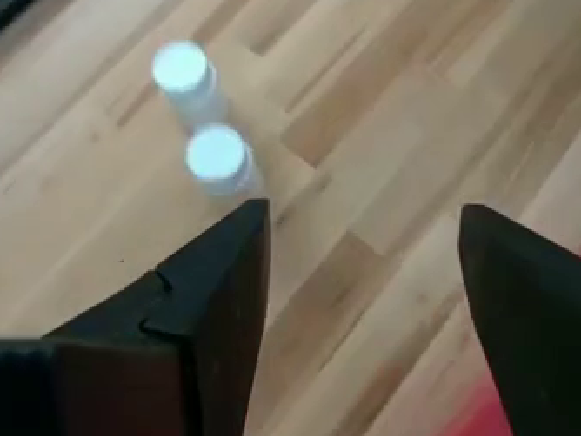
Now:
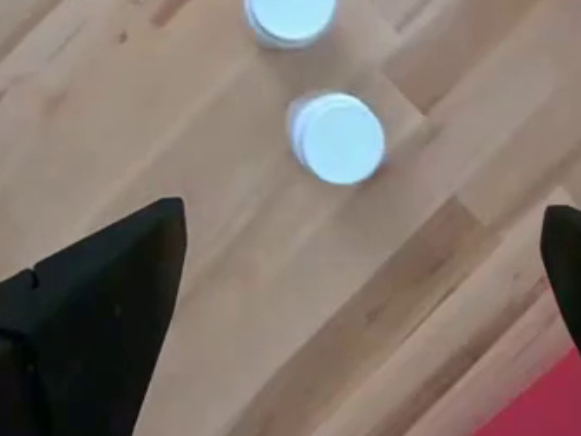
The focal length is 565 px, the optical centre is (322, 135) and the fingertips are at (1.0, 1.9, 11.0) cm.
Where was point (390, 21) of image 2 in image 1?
[282, 107]
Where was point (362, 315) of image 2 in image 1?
[277, 349]
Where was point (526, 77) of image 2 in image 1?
[394, 133]
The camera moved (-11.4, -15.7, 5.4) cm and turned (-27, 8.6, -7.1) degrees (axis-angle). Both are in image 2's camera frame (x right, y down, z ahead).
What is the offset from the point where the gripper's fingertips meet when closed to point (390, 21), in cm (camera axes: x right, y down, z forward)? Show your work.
Same point in image 1: (282, 107)
Lens distortion: small
Without the rotation = (282, 107) rotated by (27, -8.6, 7.1) degrees = (204, -205)
Disparity in y = -205 − 21 = -226 px
Pixels from centre = -205 − 135 = -340 px
Depth = (focal length × move down − pixels from centre × move ahead) / disparity = (565 × (-15.7) − (-340) × 5.4) / (-226) = (-8870.5 − (-1836)) / (-226) = -7034.5 / (-226) = 31.1 cm
Right of the camera = (x − centre x) × depth / focal length = (390 − 322) × 31.1 / 565 = 3.7 cm
Down from the camera = (y − centre y) × depth / focal length = (21 − 135) × 31.1 / 565 = -6.3 cm
From the fingertips = (right, down, depth) − fingertips = (3.7, -6.3, 31.1) − (1.0, 1.9, 11.0) = (2.7, -8.2, 20.1) cm
Would the fingertips close on that exact spot? no
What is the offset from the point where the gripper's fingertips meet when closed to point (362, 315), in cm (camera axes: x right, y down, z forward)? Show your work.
Same point in image 1: (277, 349)
Lens distortion: small
Without the rotation = (277, 349) rotated by (27, -8.6, 7.1) degrees = (185, 63)
Disparity in y = 63 − 315 = -252 px
Pixels from centre = 63 − 135 = -72 px
Depth = (focal length × move down − pixels from centre × move ahead) / disparity = (565 × (-15.7) − (-72) × 5.4) / (-252) = (-8870.5 − (-388.8)) / (-252) = -8481.7 / (-252) = 33.7 cm
Right of the camera = (x − centre x) × depth / focal length = (362 − 322) × 33.7 / 565 = 2.4 cm
Down from the camera = (y − centre y) × depth / focal length = (315 − 135) × 33.7 / 565 = 10.7 cm
From the fingertips = (right, down, depth) − fingertips = (2.4, 10.7, 33.7) − (1.0, 1.9, 11.0) = (1.4, 8.8, 22.7) cm
Would the fingertips close on that exact spot? no
